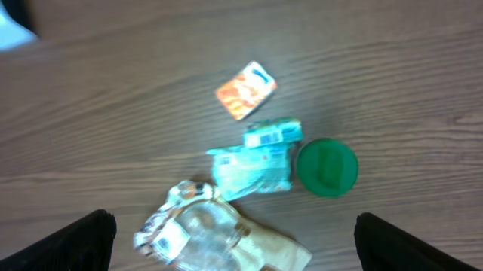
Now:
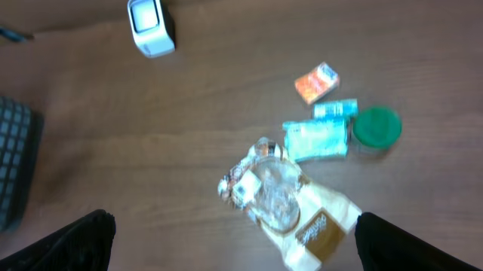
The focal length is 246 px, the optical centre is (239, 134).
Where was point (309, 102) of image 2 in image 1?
[238, 118]
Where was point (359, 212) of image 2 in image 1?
[310, 255]
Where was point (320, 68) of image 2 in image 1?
[248, 72]
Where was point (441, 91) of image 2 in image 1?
[401, 93]
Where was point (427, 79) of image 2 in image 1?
[386, 77]
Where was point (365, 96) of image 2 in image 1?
[311, 104]
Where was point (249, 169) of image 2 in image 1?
[172, 218]
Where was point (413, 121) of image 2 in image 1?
[368, 135]
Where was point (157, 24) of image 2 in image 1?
out of view
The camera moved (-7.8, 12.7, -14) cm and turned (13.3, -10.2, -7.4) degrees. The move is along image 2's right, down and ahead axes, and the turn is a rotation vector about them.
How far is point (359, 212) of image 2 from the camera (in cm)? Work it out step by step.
In image 1: (310, 255)
Lens distortion: small
With the camera's turn undone = (310, 255) rotated by (-13.3, 10.2, 7.4) degrees = (353, 364)
Disparity in y = 364 - 212 = 152 px
Pixels from centre = 364 - 134 = 230 px
Depth = (focal length * move down - pixels from centre * move ahead) / disparity = (246 * 12.7 - 230 * (-14)) / 152 = (3124.2 - (-3220)) / 152 = 6344.2 / 152 = 41.7 cm
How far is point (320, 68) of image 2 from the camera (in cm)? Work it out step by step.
In image 1: (248, 72)
Lens distortion: small
With the camera's turn undone = (248, 72) rotated by (-13.3, 10.2, 7.4) degrees = (296, 134)
Disparity in y = 134 - 68 = 66 px
Pixels from centre = 134 - 134 = 0 px
Depth = (focal length * move down - pixels from centre * move ahead) / disparity = (246 * 12.7 - 0 * (-14)) / 66 = (3124.2 - 0) / 66 = 3124.2 / 66 = 47.3 cm
